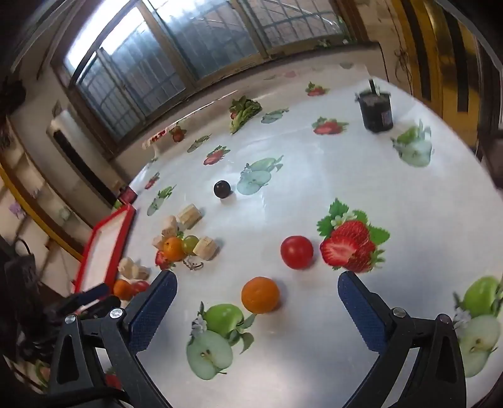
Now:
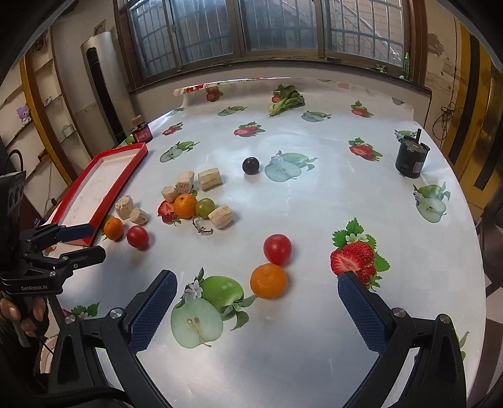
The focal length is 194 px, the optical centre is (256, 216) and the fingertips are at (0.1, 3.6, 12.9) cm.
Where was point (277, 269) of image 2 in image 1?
[264, 280]
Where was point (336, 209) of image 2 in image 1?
[314, 197]
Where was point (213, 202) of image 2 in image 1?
[196, 237]
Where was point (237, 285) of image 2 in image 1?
[235, 309]
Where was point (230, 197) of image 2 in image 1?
[211, 226]
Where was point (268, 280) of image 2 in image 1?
[256, 294]
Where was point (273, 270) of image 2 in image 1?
[260, 283]
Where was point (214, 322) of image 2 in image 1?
[223, 350]
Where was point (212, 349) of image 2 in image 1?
[228, 375]
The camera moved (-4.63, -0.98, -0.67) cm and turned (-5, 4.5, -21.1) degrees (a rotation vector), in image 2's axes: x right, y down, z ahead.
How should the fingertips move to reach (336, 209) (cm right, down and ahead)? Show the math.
Match in image 1: (314, 197)
Lens distortion: too large to triangulate
Depth ~ 24.6 cm
Right of the camera ~ 10.8 cm
Down from the camera ~ -0.9 cm
Offset = (right, down, depth) - fingertips = (10.8, -0.9, 24.6) - (0.1, 3.6, 12.9) = (10.7, -4.5, 11.7) cm
Would the fingertips close on that exact spot? no
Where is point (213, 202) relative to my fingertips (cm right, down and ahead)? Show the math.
Match in image 1: (196, 237)
Lens distortion: too large to triangulate
Depth ~ 25.7 cm
Right of the camera = (x - centre x) * depth / focal length = (213 - 256) * 25.7 / 194 = -5.7 cm
Down from the camera = (y - centre y) * depth / focal length = (202 - 216) * 25.7 / 194 = -1.9 cm
Offset = (right, down, depth) - fingertips = (-5.7, -1.9, 25.7) - (0.1, 3.6, 12.9) = (-5.8, -5.5, 12.8) cm
Would the fingertips close on that exact spot? no
